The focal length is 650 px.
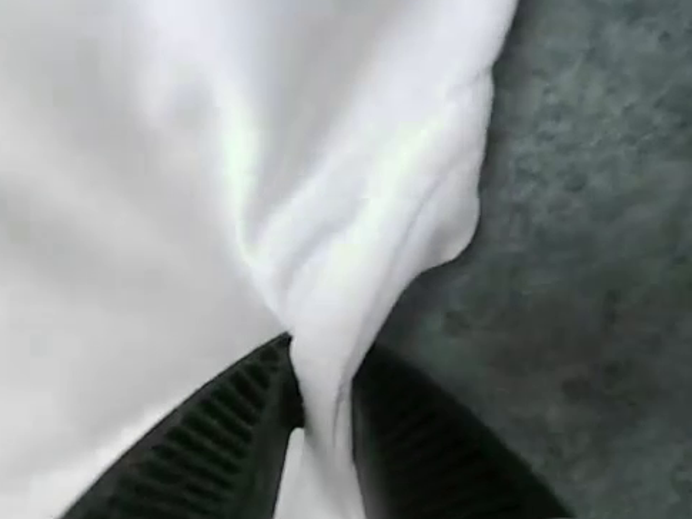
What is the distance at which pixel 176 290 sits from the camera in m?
0.136

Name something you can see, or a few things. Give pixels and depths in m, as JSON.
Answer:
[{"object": "white shirt", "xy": [174, 139], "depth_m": 0.125}]

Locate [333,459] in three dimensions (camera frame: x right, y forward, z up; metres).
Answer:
(-0.003, 0.132, -0.041)

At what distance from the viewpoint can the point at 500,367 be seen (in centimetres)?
13.0

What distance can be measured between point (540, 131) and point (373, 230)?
0.035 metres

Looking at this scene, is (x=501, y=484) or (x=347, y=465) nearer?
(x=501, y=484)

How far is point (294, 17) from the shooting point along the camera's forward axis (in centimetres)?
11.3

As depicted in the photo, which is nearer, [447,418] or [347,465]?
[447,418]

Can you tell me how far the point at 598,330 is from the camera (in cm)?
12.6

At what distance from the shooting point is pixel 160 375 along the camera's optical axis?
142 mm

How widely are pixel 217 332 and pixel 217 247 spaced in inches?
0.74

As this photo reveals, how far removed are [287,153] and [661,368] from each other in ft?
0.277

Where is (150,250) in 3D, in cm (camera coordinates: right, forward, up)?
(-4.0, 13.4, 0.2)

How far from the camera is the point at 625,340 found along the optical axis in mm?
126

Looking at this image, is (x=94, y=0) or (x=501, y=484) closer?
(x=501, y=484)

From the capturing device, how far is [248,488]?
94mm

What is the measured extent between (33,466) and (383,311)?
92 millimetres

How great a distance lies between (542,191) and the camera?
0.388ft
